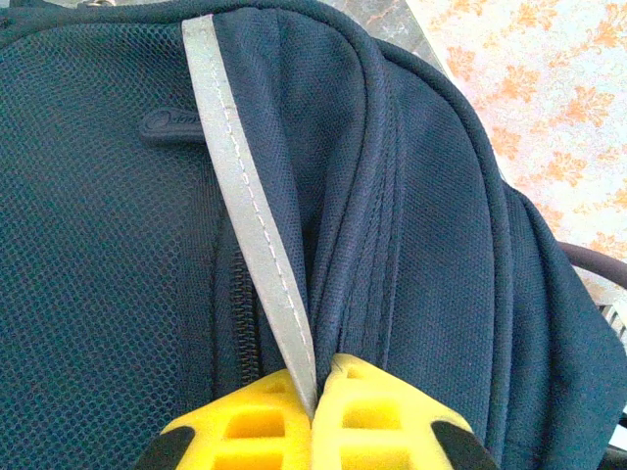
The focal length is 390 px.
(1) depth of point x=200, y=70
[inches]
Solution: 3.6
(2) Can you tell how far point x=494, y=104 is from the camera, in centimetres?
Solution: 58.3
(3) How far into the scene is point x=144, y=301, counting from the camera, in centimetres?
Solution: 10.7
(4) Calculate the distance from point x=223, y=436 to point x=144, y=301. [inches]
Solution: 2.2
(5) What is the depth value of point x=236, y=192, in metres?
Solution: 0.081
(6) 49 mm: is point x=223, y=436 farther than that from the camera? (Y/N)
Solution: Y
